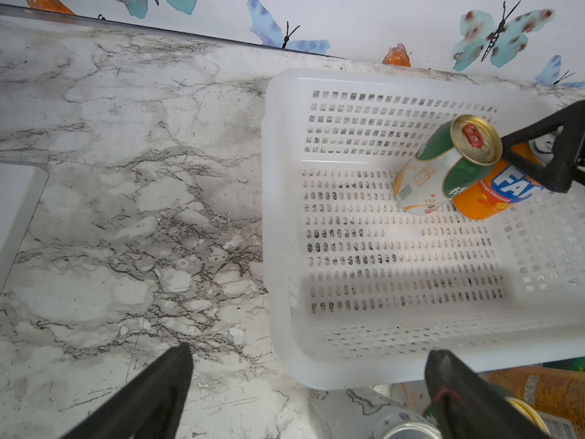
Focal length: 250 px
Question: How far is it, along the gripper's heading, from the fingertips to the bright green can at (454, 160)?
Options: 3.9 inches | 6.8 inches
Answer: 6.8 inches

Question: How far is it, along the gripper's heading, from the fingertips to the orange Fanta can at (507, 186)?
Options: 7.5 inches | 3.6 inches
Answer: 7.5 inches

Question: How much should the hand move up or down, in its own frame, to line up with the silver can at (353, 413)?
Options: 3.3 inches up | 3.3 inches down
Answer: 3.3 inches down

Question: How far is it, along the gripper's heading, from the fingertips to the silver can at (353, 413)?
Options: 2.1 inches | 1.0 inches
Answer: 1.0 inches

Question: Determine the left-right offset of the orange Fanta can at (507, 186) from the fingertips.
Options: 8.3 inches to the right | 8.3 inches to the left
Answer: 8.3 inches to the right

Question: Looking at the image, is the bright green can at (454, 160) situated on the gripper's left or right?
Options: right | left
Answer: right

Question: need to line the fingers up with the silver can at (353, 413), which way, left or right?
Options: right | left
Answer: right

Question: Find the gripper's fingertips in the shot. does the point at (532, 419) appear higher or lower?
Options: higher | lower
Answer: lower

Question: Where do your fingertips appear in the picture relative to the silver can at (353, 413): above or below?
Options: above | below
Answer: above

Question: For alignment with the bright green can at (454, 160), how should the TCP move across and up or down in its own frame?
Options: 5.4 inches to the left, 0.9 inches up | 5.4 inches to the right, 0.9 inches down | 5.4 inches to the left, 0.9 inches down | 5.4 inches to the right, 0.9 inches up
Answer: 5.4 inches to the right, 0.9 inches up

